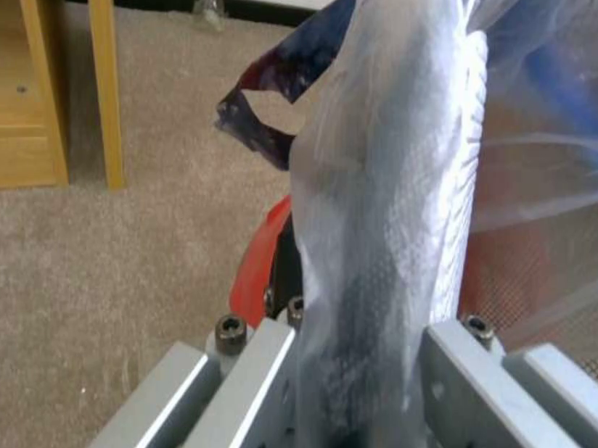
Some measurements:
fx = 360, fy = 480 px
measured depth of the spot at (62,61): 62cm
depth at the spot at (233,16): 103cm
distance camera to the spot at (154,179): 65cm
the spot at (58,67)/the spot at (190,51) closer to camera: the spot at (58,67)
